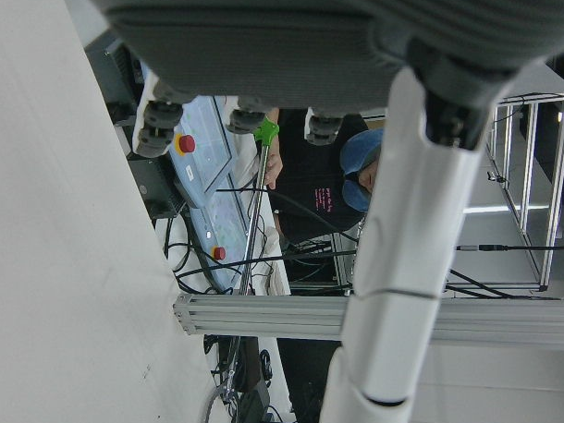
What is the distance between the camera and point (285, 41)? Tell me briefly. Roughly 7.8 cm.
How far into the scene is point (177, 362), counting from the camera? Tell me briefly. Roughly 69.0 cm.
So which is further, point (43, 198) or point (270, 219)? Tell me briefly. Looks like point (270, 219).
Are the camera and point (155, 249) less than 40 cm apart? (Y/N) N
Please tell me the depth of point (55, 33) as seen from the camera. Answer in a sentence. The depth is 47.8 cm.
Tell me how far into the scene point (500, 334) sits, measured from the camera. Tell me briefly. About 53.3 cm from the camera.
